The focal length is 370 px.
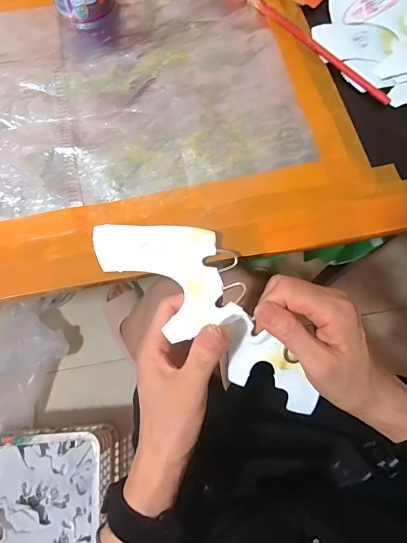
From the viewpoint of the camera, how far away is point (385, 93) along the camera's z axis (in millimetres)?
351

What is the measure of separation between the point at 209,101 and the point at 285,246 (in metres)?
0.16

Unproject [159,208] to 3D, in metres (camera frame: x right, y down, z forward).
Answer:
(-0.037, -0.054, 0.310)

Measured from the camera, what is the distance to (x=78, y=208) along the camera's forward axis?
30.7 centimetres

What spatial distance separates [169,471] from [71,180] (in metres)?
0.24

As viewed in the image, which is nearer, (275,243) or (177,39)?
(275,243)

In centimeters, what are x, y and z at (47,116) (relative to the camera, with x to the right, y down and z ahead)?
(-14.5, -14.5, 33.4)

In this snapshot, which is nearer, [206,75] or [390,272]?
[206,75]

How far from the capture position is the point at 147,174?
32.0 centimetres

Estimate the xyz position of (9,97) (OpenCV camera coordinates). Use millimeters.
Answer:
(-183, -164, 334)

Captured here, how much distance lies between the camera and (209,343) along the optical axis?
0.24 m

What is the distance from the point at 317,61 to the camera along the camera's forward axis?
0.36 metres

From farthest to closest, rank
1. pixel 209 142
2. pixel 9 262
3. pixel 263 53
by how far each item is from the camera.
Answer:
pixel 263 53 → pixel 209 142 → pixel 9 262

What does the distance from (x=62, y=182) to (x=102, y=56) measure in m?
0.14

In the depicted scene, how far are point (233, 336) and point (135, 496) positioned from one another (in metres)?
0.13

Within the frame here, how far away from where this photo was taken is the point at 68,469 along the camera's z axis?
33.45 inches

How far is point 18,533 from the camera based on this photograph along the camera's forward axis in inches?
32.01

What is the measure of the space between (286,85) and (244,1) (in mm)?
117

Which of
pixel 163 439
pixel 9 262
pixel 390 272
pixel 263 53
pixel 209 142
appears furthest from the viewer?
pixel 390 272

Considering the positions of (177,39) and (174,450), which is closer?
(174,450)

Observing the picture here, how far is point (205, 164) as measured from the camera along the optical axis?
325 mm

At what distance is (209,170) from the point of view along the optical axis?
32.4 cm

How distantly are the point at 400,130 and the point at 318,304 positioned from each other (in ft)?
0.67
